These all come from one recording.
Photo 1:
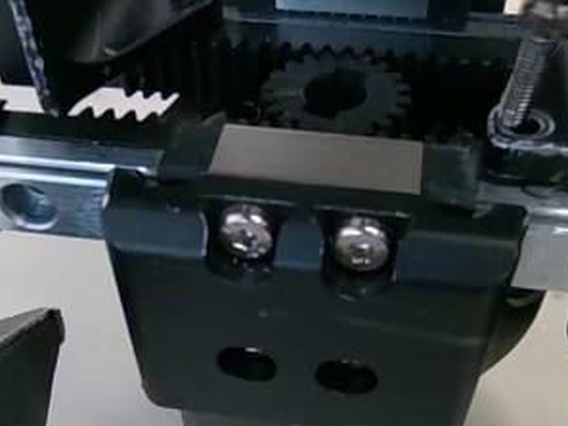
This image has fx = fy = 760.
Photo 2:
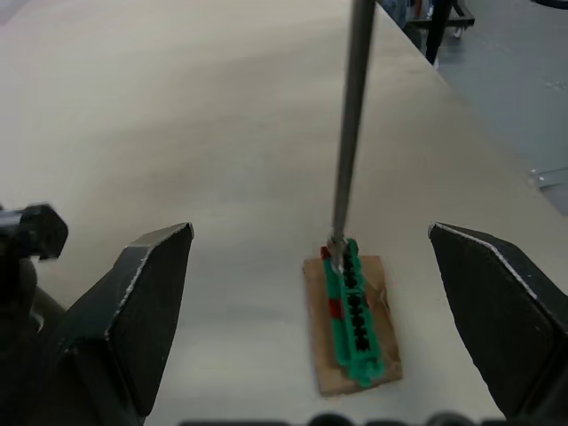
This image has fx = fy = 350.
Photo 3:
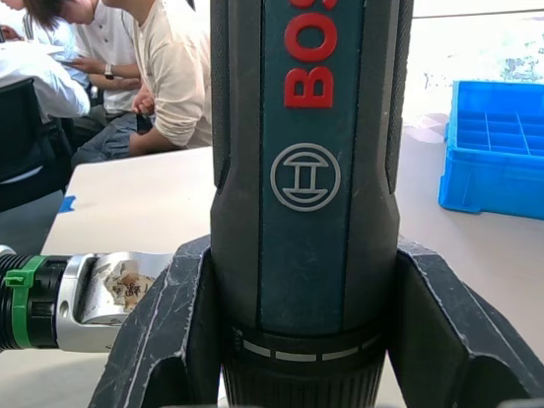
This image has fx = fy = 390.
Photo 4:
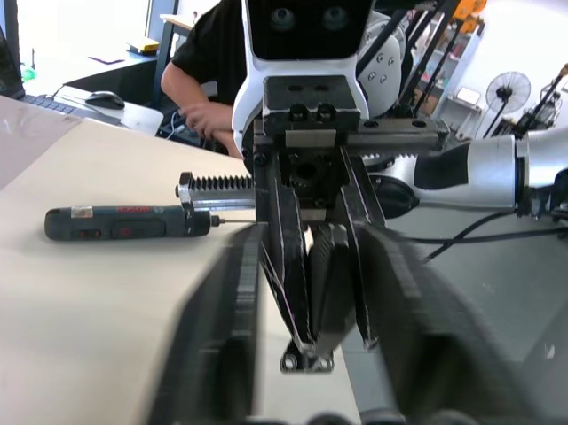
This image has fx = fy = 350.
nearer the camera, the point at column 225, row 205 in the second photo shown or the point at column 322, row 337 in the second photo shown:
the point at column 322, row 337 in the second photo shown
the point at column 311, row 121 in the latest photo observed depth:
0.121m
